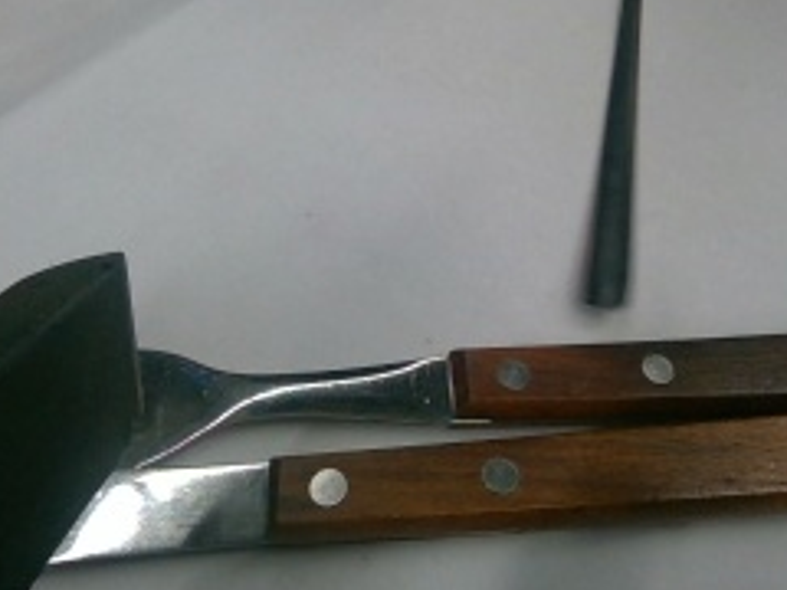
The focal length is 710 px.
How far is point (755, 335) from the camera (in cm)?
14.8
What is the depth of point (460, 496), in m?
0.11
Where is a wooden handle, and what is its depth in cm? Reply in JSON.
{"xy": [762, 467], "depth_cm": 11.8}
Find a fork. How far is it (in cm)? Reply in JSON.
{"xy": [634, 381], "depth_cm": 12.6}
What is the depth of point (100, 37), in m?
0.19
